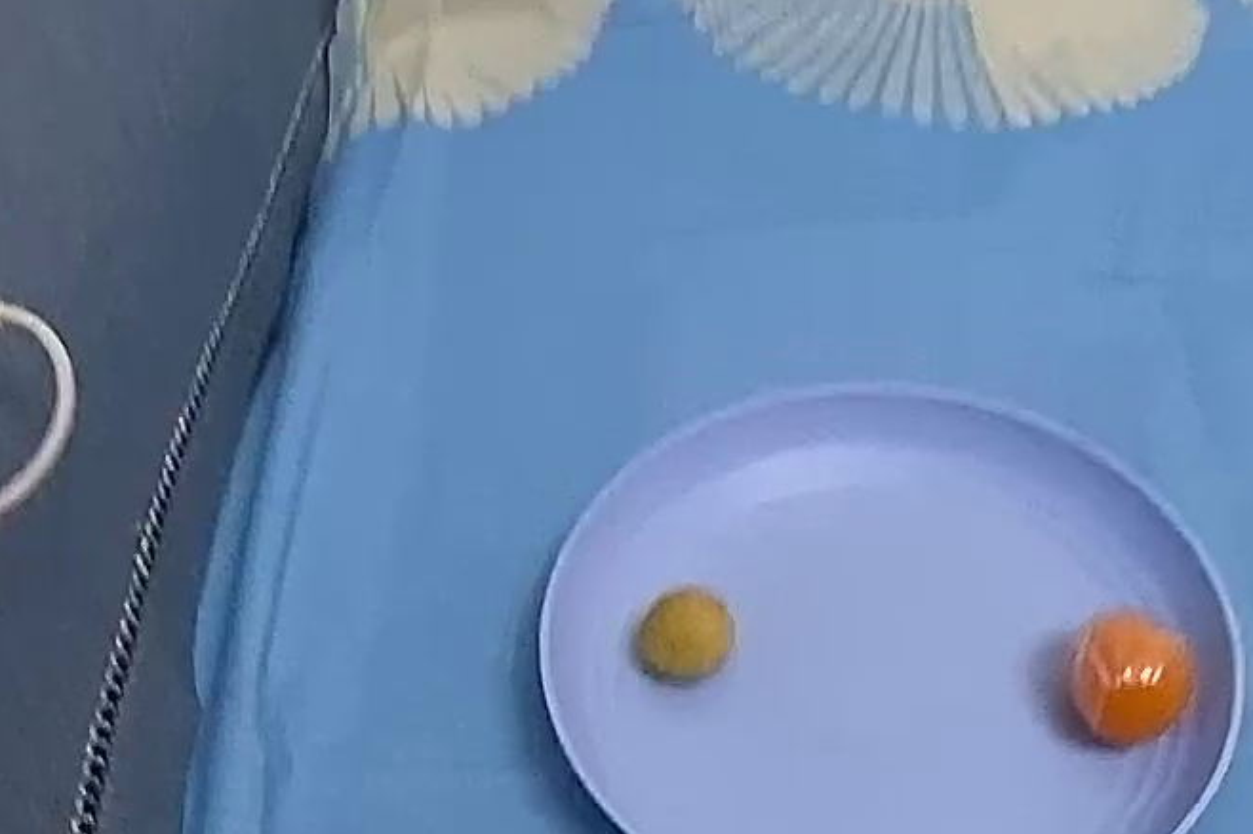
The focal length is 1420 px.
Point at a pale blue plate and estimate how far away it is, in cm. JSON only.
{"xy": [886, 772], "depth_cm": 39.0}
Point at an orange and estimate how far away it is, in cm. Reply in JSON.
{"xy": [1130, 669], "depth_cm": 38.4}
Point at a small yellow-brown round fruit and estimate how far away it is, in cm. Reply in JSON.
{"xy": [684, 635], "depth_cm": 40.1}
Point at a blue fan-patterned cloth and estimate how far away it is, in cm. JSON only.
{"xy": [1097, 145], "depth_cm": 59.7}
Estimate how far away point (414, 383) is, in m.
0.489
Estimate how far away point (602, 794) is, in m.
0.358
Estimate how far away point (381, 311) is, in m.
0.509
